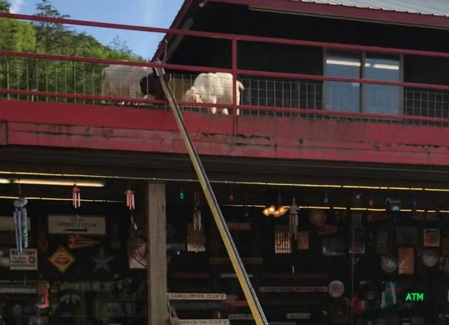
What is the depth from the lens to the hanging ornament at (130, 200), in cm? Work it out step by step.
Edges: (129, 189), (131, 210)
Real size across the line of sight ≈ 28.9 cm
Apparent size = √((131 − 129)² + (210 − 189)²) = 21 px
Focal length ≈ 550 px
Distance = focal length × real size / apparent size = 550 × 28.9 / 21 = 756.9 cm
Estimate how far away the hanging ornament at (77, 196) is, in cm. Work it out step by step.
Edges: (76, 185), (76, 208)
Real size across the line of sight ≈ 32.0 cm
Apparent size = 208 − 185 = 23 px
Distance = focal length × real size / apparent size = 550 × 32.0 / 23 = 765.2 cm
